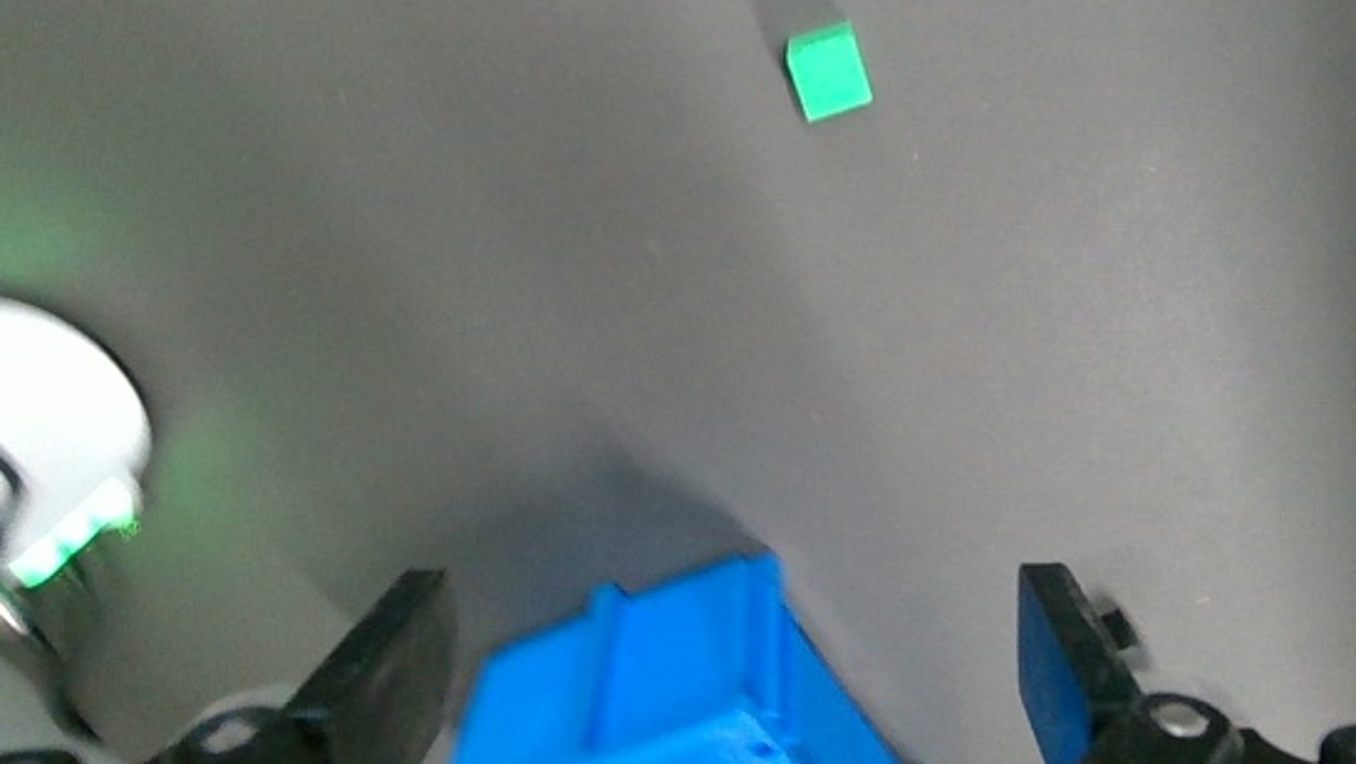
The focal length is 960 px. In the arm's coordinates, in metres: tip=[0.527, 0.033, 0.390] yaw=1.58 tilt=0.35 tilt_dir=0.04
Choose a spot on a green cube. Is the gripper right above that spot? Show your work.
Green cube: pixel (826, 75)
Going straight down, the gripper lands at: (770, 72)
Gap right in the picture: about 0.029 m
Gap up in the picture: about 0.003 m
Picture right, in the arm's axes = (cos(yaw), sin(yaw)) = (cos(1.58), sin(1.58)) = (-0.009, 1.000)
Picture up, in the arm's axes = (-sin(yaw), cos(yaw)) = (-1.000, -0.009)
Move = gap right * picture right + gap up * picture up = 0.029 * (-0.009, 1.000) + 0.003 * (-1.000, -0.009) = (-0.003, 0.029) m
New position = tip + move = (0.527, 0.033) + (-0.003, 0.029) = (0.524, 0.062) m
Length of the move = sqrt((-0.003)^2 + 0.029^2) = 0.029 m
Lined up (within 0.02 m)? 0.029 >= 0.02, so no
